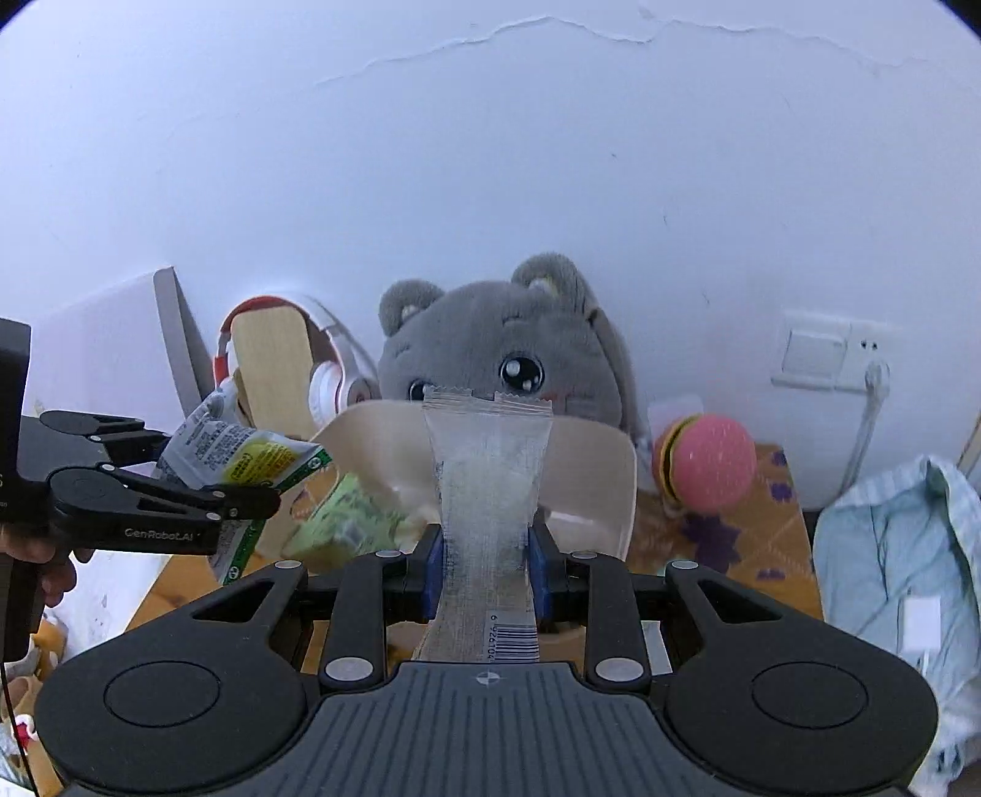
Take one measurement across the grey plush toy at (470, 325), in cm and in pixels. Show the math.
Real span: about 25.7 cm
Edge pixels: (379, 312), (624, 349)
Apparent span = sqrt((624 - 379)^2 + (349 - 312)^2) = 248 px
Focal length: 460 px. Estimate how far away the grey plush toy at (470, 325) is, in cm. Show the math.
Distance from the camera = focal length * real span / apparent span = 460 * 25.7 / 248 = 47.7 cm
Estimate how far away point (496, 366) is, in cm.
44.9
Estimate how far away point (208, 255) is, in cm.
49.1
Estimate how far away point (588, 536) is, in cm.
41.5
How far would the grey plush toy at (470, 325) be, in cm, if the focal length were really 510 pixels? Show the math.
Distance from the camera = focal length * real span / apparent span = 510 * 25.7 / 248 = 52.9 cm
